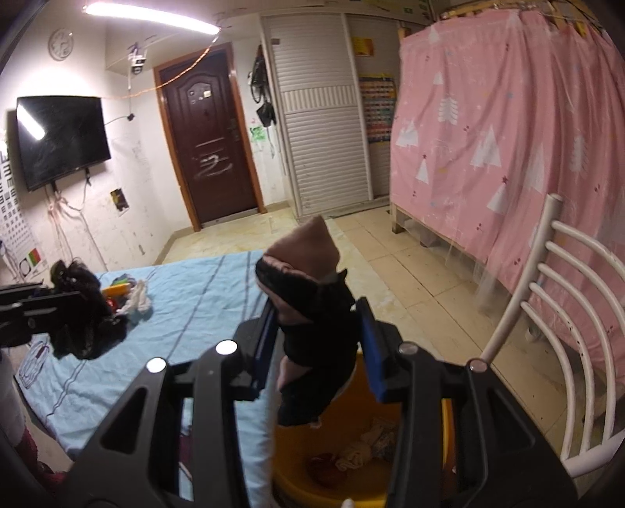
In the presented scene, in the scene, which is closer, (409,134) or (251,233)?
(409,134)

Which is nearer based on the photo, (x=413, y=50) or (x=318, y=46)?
(x=413, y=50)

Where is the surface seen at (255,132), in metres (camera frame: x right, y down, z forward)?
(-0.657, -1.208, 2.292)

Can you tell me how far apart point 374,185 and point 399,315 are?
1.497 m

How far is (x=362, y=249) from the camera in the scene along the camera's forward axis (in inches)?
67.97

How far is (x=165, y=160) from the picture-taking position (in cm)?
214.0

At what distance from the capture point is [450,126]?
3.449 ft

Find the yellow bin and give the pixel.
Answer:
[313,442]

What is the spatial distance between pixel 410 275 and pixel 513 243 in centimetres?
69.9

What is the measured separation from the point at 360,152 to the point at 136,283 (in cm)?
208.9

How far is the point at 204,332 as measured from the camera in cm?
24.2

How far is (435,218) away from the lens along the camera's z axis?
1.302 metres

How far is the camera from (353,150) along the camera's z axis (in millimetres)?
2041

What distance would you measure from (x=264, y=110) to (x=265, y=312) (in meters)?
2.015

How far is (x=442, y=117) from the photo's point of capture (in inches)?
42.43

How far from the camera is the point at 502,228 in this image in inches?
33.12

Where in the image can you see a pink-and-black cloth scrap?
[313, 313]

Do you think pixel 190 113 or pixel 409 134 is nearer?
pixel 409 134

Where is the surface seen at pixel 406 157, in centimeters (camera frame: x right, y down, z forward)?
(58.8, -58.7, 143.7)
